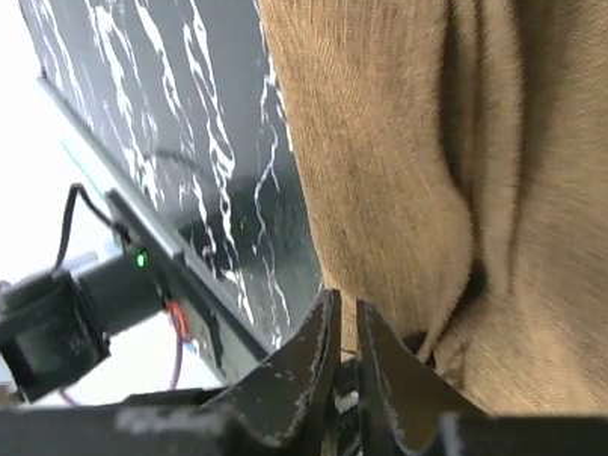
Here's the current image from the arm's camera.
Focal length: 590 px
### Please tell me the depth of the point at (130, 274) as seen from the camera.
0.508m

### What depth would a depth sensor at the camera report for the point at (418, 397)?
0.080m

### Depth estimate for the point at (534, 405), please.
0.166m

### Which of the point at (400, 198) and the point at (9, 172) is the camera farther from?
The point at (9, 172)

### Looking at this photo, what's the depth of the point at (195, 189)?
0.378m

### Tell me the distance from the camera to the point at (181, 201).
0.414m

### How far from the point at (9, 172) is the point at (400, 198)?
0.692m

